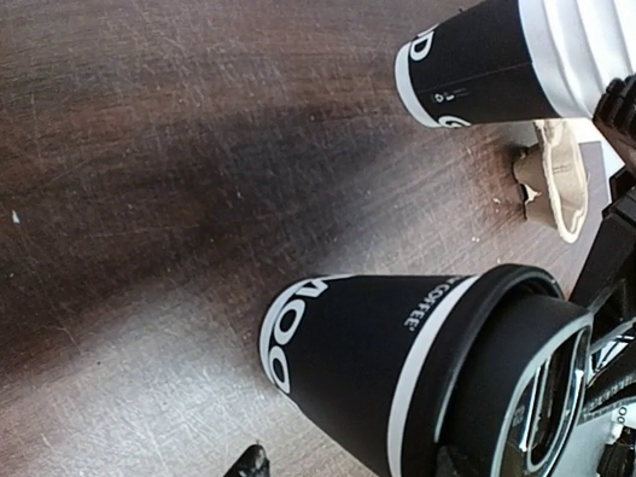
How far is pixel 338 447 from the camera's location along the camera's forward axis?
8.18 inches

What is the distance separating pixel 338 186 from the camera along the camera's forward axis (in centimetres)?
21.0

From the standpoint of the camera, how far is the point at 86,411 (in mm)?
132

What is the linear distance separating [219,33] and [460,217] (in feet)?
0.657

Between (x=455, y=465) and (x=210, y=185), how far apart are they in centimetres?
13.9

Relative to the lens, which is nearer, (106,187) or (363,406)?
(363,406)

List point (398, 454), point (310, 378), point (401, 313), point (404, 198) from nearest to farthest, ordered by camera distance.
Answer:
point (398, 454) < point (401, 313) < point (310, 378) < point (404, 198)

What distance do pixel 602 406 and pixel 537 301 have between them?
76 mm

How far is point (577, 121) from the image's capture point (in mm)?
383

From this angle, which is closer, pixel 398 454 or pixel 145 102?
pixel 398 454

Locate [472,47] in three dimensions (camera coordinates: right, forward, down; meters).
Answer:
(0.079, 0.187, -0.101)

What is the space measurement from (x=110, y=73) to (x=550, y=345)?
0.580ft

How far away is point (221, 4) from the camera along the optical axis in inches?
6.64

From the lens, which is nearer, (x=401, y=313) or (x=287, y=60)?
(x=401, y=313)

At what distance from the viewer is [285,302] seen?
17.7 cm

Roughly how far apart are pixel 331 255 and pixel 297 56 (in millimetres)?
104

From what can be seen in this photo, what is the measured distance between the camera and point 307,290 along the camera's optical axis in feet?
0.565

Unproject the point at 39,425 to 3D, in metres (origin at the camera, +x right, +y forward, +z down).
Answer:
(-0.109, 0.120, 0.069)

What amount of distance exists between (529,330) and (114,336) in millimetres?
143

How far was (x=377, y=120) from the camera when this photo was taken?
0.747ft

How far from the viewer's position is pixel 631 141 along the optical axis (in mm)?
83

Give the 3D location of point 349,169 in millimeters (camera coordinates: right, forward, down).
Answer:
(17, 215, -37)

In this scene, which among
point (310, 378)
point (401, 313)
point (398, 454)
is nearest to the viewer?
point (398, 454)
